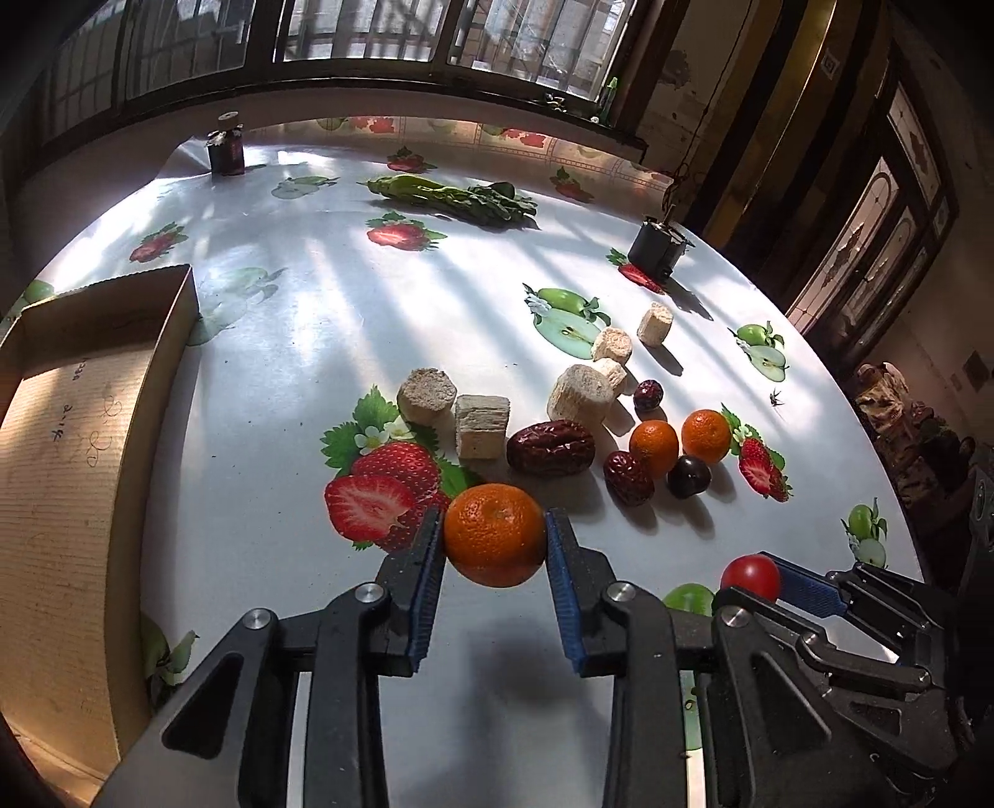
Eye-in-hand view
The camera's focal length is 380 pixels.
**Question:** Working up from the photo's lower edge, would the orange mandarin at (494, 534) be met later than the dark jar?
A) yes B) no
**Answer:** B) no

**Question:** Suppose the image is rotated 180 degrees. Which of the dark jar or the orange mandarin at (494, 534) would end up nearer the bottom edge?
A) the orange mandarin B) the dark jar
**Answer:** B) the dark jar

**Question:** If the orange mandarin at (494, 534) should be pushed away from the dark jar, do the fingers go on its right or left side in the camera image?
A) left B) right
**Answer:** A) left

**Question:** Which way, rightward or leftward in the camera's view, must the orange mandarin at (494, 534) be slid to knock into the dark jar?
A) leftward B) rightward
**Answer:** A) leftward

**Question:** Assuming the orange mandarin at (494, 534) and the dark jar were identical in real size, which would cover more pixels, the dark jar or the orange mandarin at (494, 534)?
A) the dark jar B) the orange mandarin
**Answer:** B) the orange mandarin

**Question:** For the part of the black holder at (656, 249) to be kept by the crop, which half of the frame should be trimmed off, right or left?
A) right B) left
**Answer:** B) left

